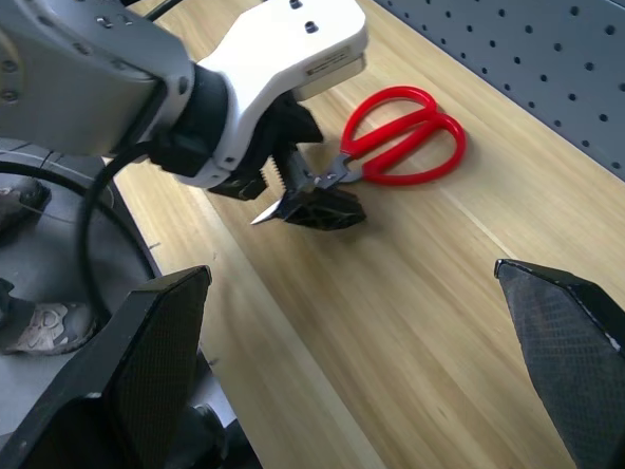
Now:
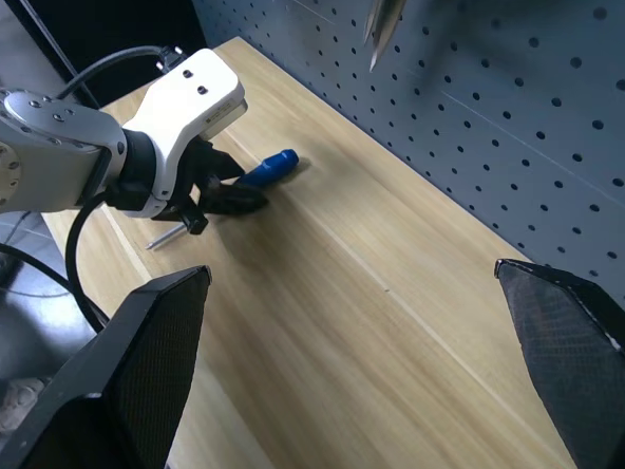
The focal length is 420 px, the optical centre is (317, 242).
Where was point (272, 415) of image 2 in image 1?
[303, 300]
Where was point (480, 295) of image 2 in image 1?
[536, 193]
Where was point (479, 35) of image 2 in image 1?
out of view
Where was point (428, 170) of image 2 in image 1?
[484, 66]
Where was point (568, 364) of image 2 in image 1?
on the gripper
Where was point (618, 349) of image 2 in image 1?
on the gripper
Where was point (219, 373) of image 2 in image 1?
[247, 257]
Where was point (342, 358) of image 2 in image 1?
[380, 248]
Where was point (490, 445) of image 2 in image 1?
hidden
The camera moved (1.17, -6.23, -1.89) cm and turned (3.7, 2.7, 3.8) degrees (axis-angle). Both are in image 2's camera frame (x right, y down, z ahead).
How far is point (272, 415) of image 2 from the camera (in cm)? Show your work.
Match in image 1: (303, 300)
Lens distortion: small
With the camera's turn undone = (303, 300) rotated by (-3.7, -2.7, -3.8) degrees = (288, 330)
Shift in y = 330 - 415 = -85 px
Pixels from centre = 330 - 242 = 88 px
Depth = (focal length * move down - pixels from centre * move ahead) / shift = (420 * (-6.23) - 88 * (-1.89)) / (-85) = (-2616.6 - (-166.32)) / (-85) = -2450.28 / (-85) = 28.8 cm
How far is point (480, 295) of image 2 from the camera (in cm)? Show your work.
Match in image 1: (536, 193)
Lens distortion: small
With the camera's turn undone = (536, 193) rotated by (-3.7, -2.7, -3.8) degrees = (507, 208)
Shift in y = 208 - 295 = -87 px
Pixels from centre = 208 - 242 = -34 px
Depth = (focal length * move down - pixels from centre * move ahead) / shift = (420 * (-6.23) - (-34) * (-1.89)) / (-87) = (-2616.6 - 64.26) / (-87) = -2680.86 / (-87) = 30.8 cm
